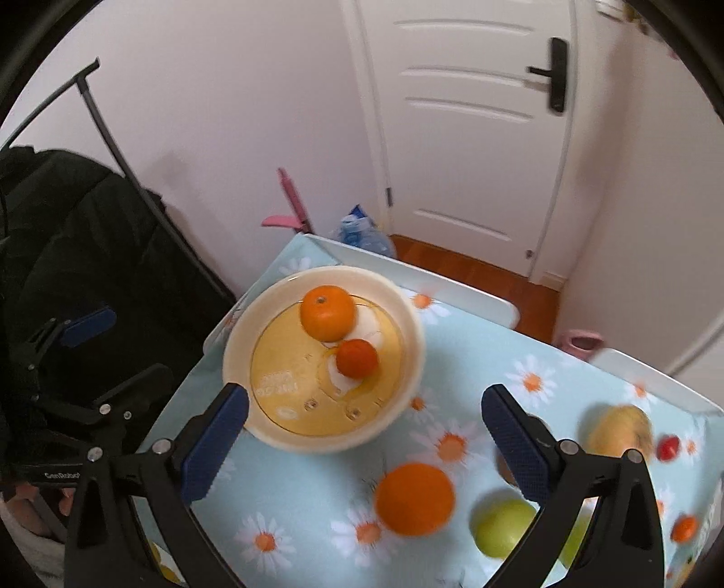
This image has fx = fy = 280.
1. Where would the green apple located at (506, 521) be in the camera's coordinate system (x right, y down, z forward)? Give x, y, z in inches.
(3.9, 5.7, 5.0)
